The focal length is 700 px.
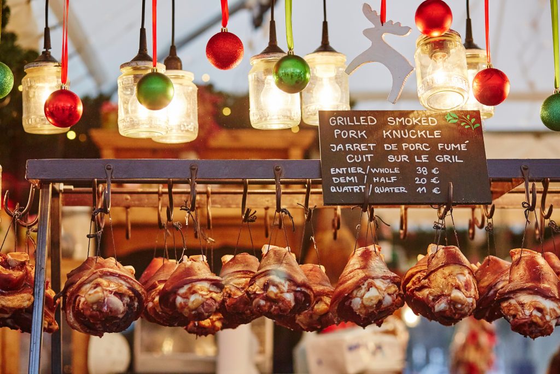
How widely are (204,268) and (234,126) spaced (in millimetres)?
1624

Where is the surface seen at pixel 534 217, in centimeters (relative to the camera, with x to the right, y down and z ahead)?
(155, 19, 426)

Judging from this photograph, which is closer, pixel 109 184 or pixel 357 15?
pixel 109 184

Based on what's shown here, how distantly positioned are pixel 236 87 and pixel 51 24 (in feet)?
3.66

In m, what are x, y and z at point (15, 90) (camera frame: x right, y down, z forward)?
(-1.46, -0.53, 3.85)

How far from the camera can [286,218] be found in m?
3.80

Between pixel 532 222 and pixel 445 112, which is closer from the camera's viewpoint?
pixel 445 112

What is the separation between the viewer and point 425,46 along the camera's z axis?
256 cm

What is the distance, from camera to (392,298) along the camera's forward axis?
7.58 feet

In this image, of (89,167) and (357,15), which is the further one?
(357,15)

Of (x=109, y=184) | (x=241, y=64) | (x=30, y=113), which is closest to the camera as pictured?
(x=109, y=184)

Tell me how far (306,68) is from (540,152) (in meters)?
2.59

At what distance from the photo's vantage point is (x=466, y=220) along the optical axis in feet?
14.9

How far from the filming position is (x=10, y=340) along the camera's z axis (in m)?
3.78

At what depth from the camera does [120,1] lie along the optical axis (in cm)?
401

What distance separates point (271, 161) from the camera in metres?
2.29

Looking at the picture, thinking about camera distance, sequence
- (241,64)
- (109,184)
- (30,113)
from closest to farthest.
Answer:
1. (109,184)
2. (30,113)
3. (241,64)

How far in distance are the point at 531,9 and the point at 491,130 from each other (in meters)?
0.79

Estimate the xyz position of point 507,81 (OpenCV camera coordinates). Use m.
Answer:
(0.80, -0.37, 2.46)

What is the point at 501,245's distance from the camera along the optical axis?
4.69 metres

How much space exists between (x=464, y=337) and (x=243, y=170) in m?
4.05

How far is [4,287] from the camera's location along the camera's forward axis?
7.53 ft

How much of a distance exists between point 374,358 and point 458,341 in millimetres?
1750
